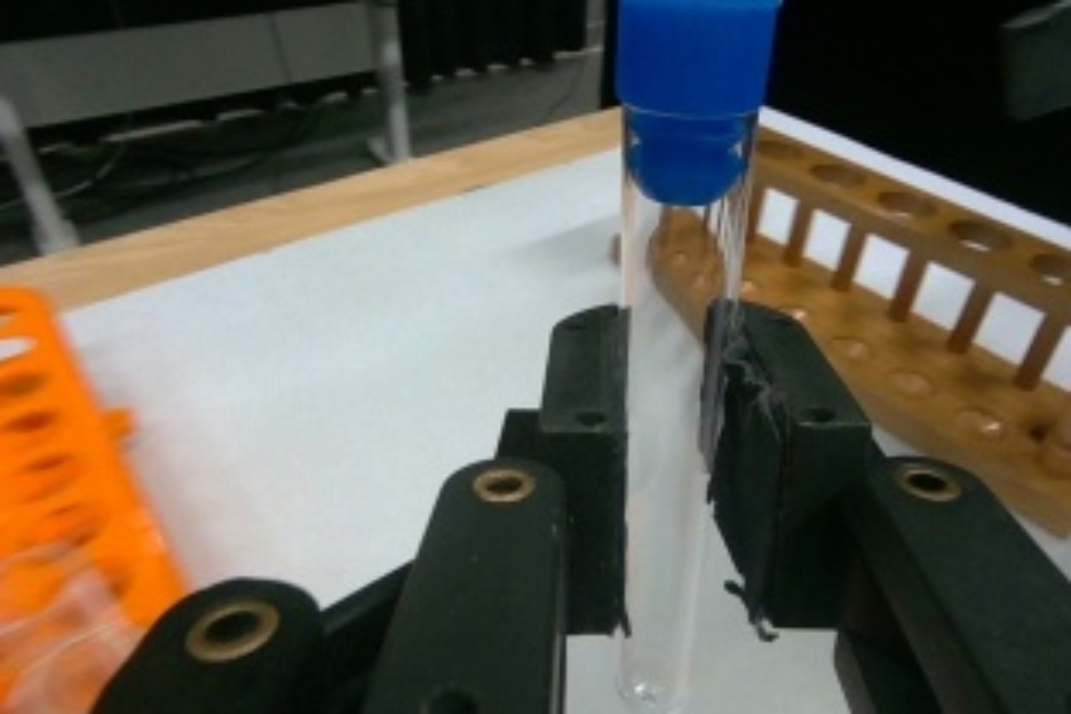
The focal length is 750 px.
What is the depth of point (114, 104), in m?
1.433
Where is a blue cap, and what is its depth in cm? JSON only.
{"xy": [695, 29], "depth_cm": 6.2}
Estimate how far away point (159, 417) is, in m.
0.286
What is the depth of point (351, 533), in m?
0.249
